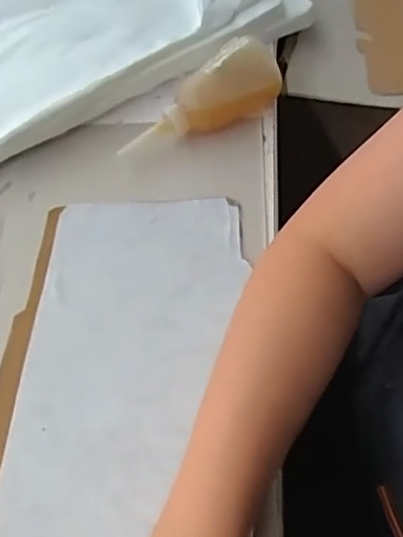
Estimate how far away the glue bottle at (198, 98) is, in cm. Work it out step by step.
Endpoints: (119, 155), (257, 38)
True size: about 17.8 cm
Size in pixels = sqrt((257 - 119)^2 + (155 - 38)^2) = 181 px
Focal length: about 620 px
Depth = focal length * true size / size in pixels = 620 * 17.8 / 181 = 61.0 cm
